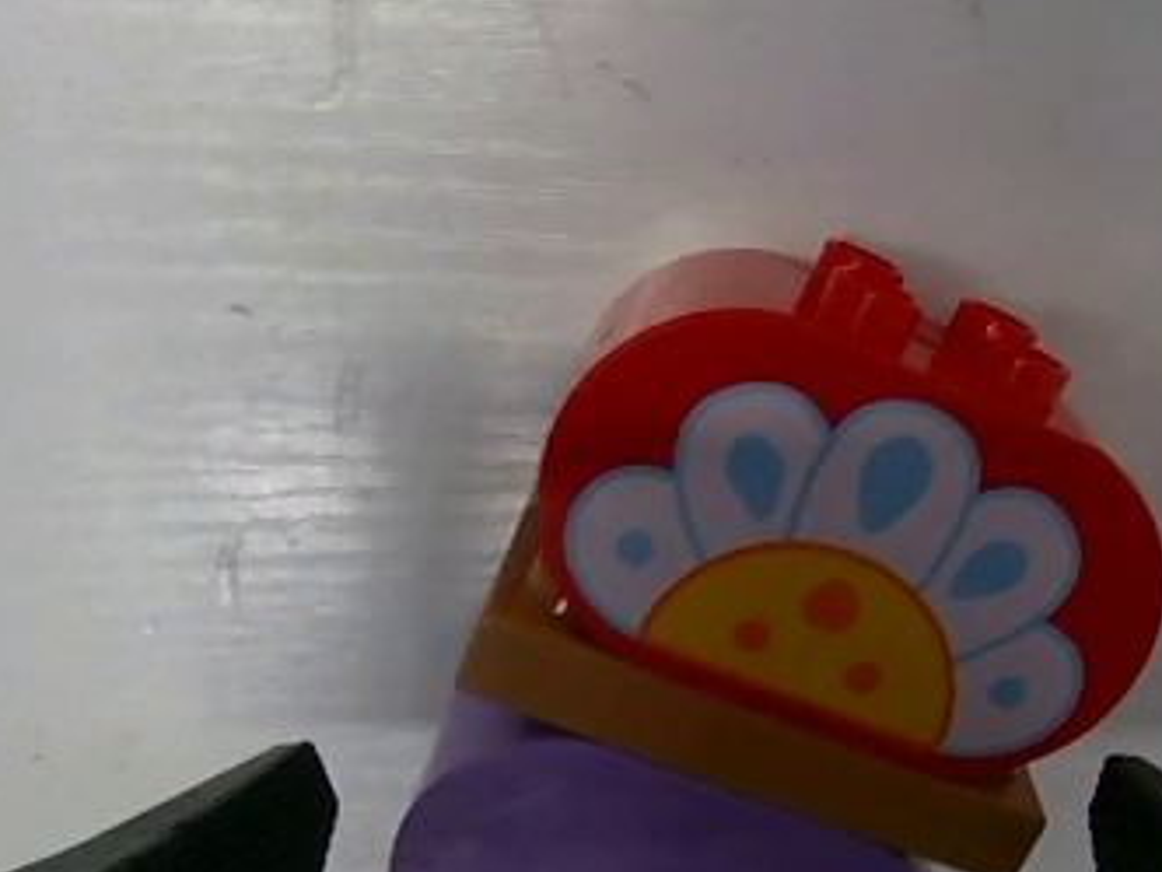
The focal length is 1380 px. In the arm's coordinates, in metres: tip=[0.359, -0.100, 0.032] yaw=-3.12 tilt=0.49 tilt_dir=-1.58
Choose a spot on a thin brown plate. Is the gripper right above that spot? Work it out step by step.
Thin brown plate: at (757, 737)
Going straight down, the gripper lands at: (704, 777)
Error right in the image ~ 0.005 m
Error up in the image ~ 0.008 m
Image right, in the arm's axes = (cos(yaw), sin(yaw)) = (cos(-3.12), sin(-3.12)) = (-1.000, -0.022)
Image up, in the arm's axes = (-sin(yaw), cos(yaw)) = (0.022, -1.000)
Move = error right * image right + error up * image up = 0.005 * (-1.000, -0.022) + 0.008 * (0.022, -1.000) = (-0.005, -0.008) m
New position = tip + move = (0.359, -0.100) + (-0.005, -0.008) = (0.354, -0.108) m
Length of the move = sqrt((-0.005)**2 + (-0.008)**2) = 0.009 m
Lined up (within 0.02 m)? 0.009 < 0.02, so yes
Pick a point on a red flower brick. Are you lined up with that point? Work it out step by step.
Red flower brick: at (852, 516)
Going straight down, the gripper lands at: (704, 777)
Error right in the image ~ 0.015 m
Error up in the image ~ 0.033 m
Image right, in the arm's axes = (cos(yaw), sin(yaw)) = (cos(-3.12), sin(-3.12)) = (-1.000, -0.022)
Image up, in the arm's axes = (-sin(yaw), cos(yaw)) = (0.022, -1.000)
Move = error right * image right + error up * image up = 0.015 * (-1.000, -0.022) + 0.033 * (0.022, -1.000) = (-0.014, -0.033) m
New position = tip + move = (0.359, -0.100) + (-0.014, -0.033) = (0.345, -0.133) m
Length of the move = sqrt((-0.014)**2 + (-0.033)**2) = 0.036 m
Lined up (within 0.02 m)? 0.036 >= 0.02, so no
